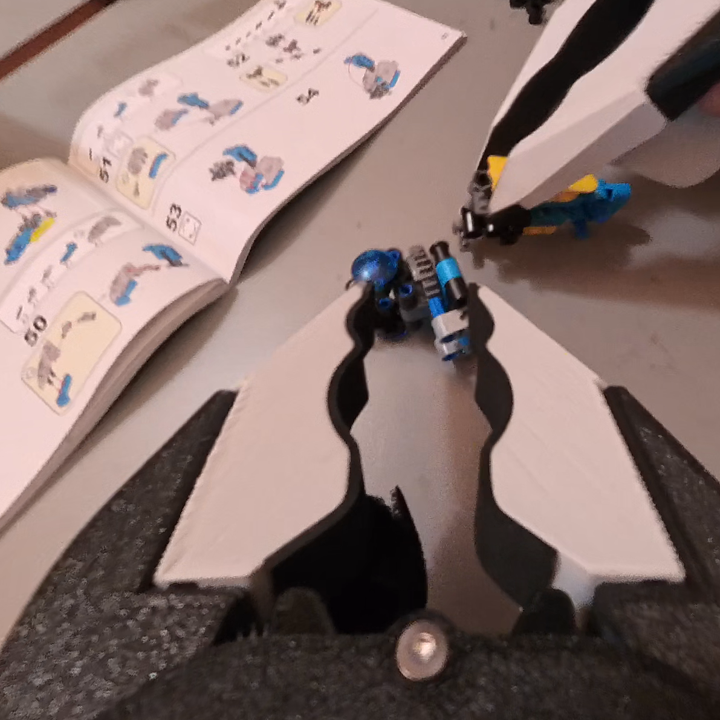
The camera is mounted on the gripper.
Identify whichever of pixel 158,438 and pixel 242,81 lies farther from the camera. pixel 242,81
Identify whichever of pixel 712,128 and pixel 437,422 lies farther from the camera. pixel 437,422
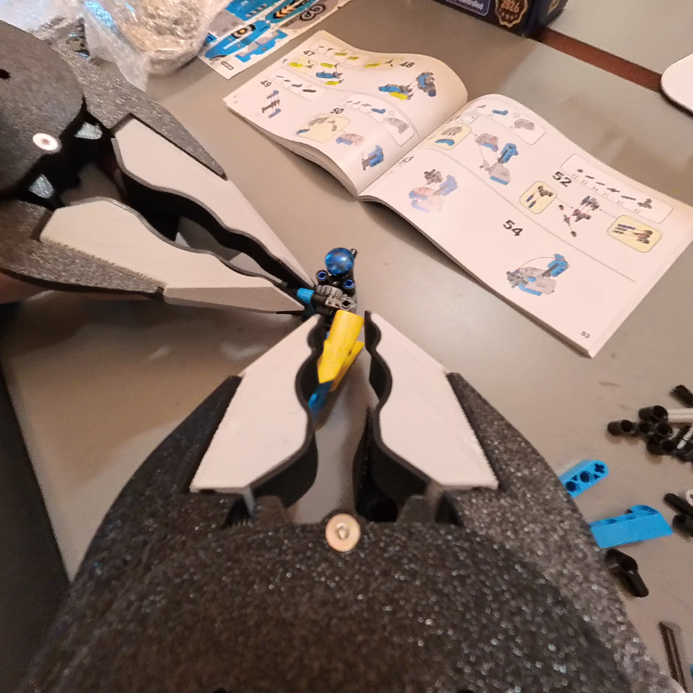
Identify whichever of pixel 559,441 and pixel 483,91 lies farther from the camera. pixel 483,91
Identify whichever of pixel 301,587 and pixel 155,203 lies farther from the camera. pixel 155,203
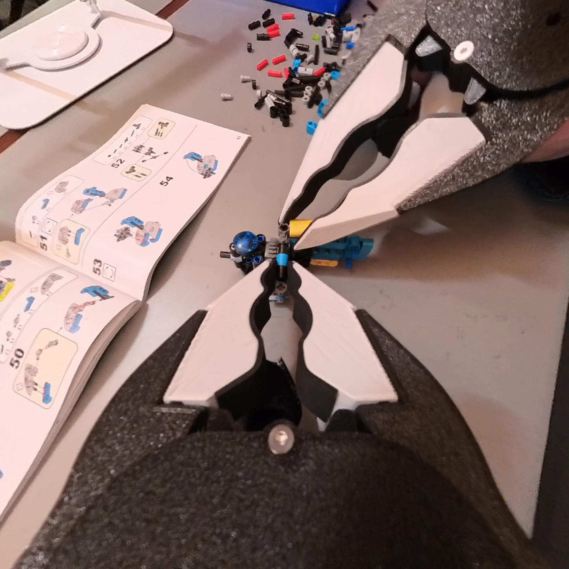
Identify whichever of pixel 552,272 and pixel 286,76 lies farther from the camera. pixel 286,76
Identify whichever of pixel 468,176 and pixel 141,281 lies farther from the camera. pixel 141,281
